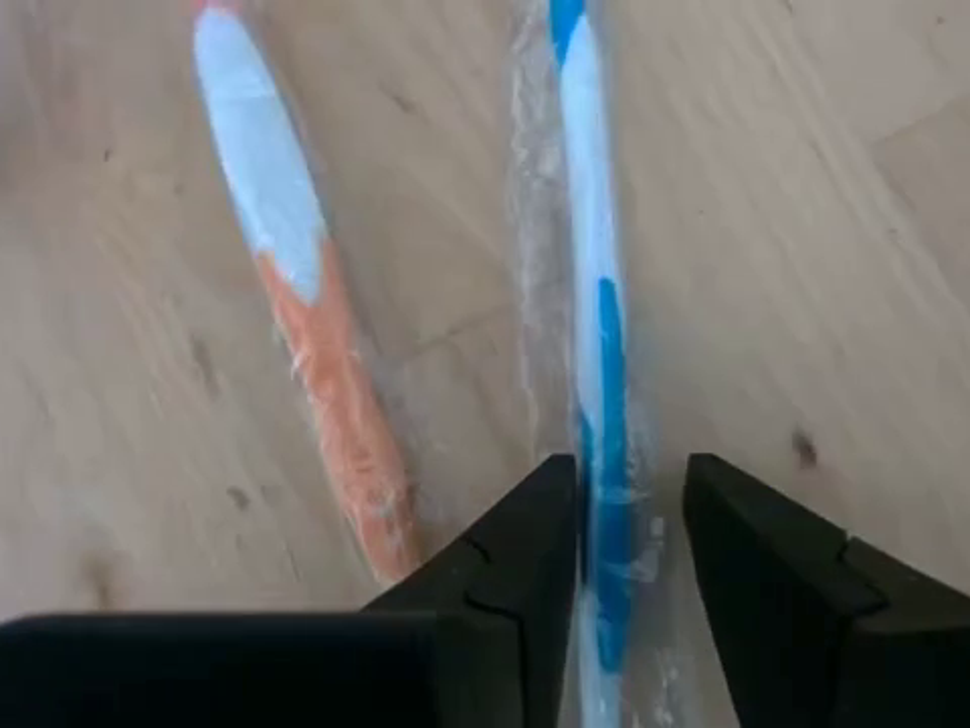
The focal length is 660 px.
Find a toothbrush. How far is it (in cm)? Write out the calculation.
Position in the image: (257, 144)
Edge pixels: (271, 301), (340, 278)
Size in the image = √((340 - 271)² + (301 - 278)²) = 73 px
True size ≈ 1.3 cm
Distance = focal length × true size / size in the image = 660 × 1.3 / 73 = 11.8 cm
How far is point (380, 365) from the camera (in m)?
0.12
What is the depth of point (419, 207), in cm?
11.8
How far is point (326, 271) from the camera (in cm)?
11.8
